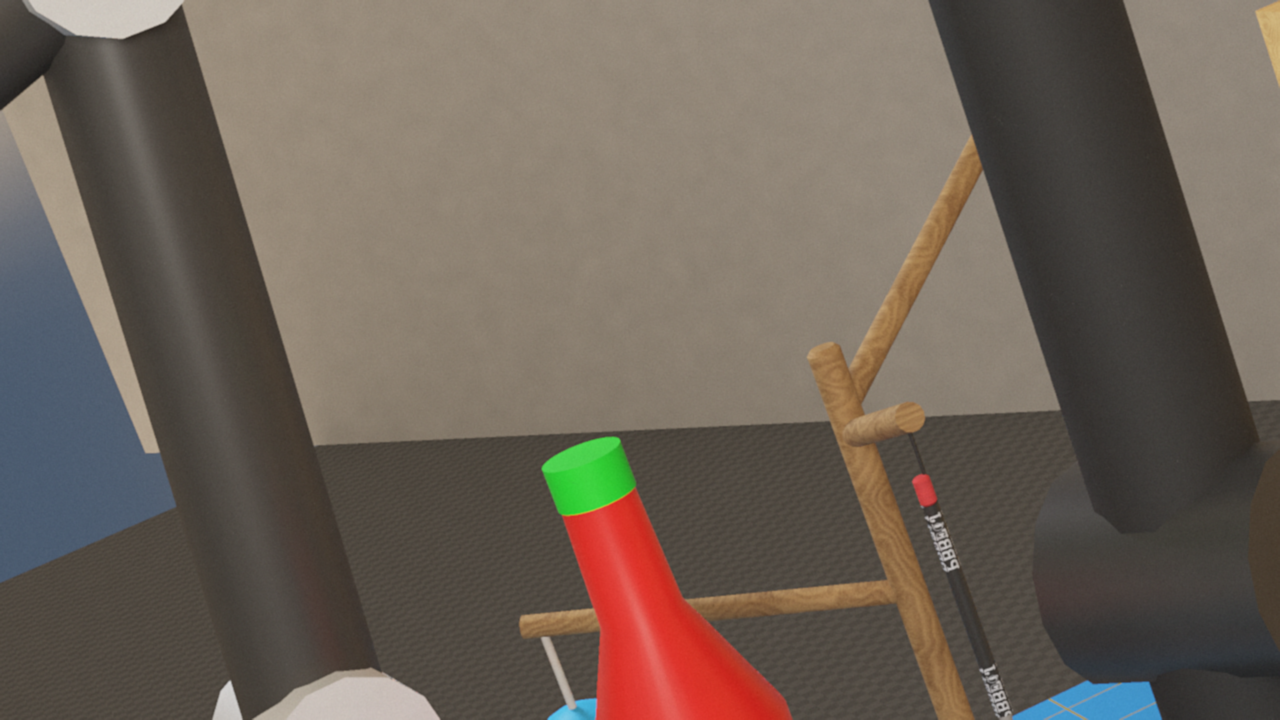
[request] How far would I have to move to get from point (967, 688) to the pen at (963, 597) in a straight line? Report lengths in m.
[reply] 2.3
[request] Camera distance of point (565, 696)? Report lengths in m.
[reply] 1.4
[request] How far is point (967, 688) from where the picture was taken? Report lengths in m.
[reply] 3.6
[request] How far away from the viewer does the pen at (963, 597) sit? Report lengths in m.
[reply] 1.3
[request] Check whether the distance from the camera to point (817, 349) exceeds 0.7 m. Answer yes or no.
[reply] Yes.
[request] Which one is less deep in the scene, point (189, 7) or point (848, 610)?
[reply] point (848, 610)
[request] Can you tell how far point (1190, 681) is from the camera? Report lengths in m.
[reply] 1.2
